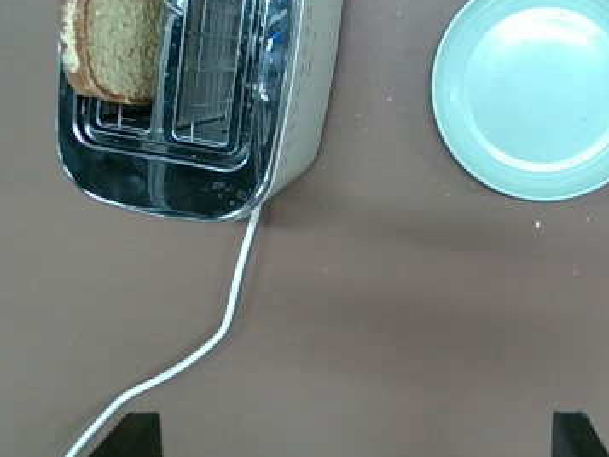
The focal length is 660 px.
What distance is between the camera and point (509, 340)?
61.9cm

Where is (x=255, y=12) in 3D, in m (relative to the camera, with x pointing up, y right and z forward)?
(0.135, -0.031, 0.413)

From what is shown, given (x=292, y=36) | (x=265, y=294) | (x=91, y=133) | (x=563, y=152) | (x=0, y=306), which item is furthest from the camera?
(x=0, y=306)

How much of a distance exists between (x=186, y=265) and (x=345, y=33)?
27.0 cm

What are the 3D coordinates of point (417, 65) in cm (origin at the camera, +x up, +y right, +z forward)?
(14.5, 10.0, 57.4)

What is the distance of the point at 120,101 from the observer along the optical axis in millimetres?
439

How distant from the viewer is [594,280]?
588mm

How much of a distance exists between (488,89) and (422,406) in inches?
12.39

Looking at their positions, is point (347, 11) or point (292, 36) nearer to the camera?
point (292, 36)

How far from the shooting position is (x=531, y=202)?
22.95 inches

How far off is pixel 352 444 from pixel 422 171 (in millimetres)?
286

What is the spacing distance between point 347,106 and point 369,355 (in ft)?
0.79

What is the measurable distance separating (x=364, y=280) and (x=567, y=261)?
19.1 centimetres

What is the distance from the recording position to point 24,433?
0.75m

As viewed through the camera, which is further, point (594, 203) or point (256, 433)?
point (256, 433)

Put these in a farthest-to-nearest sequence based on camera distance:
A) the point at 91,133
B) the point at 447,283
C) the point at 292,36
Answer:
the point at 447,283 > the point at 91,133 > the point at 292,36

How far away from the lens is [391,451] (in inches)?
26.49

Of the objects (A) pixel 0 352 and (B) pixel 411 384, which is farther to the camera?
(A) pixel 0 352

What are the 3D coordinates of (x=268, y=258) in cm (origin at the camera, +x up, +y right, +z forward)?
(-2.8, -3.2, 64.8)

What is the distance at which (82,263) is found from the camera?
690mm

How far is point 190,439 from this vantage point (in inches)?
28.15

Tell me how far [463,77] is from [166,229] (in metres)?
0.32

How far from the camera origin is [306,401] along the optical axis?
26.70 inches
